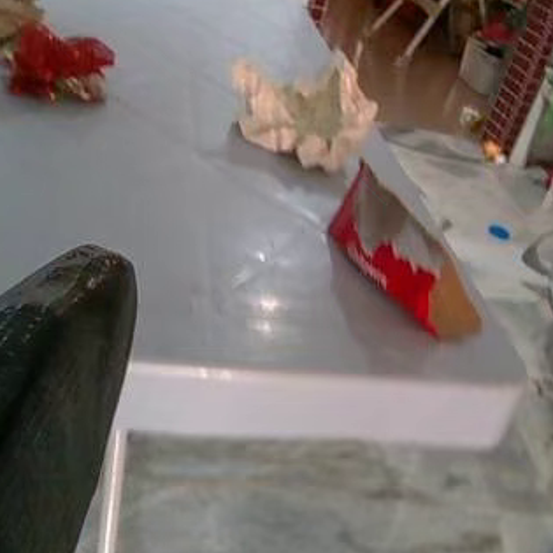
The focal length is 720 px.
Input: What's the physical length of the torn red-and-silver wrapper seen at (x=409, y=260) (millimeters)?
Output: 110
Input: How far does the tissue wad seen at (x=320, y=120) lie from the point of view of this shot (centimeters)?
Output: 53.2
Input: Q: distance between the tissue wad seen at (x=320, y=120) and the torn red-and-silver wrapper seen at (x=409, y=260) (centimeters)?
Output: 19.5
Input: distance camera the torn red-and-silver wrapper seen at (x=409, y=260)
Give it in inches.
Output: 14.4
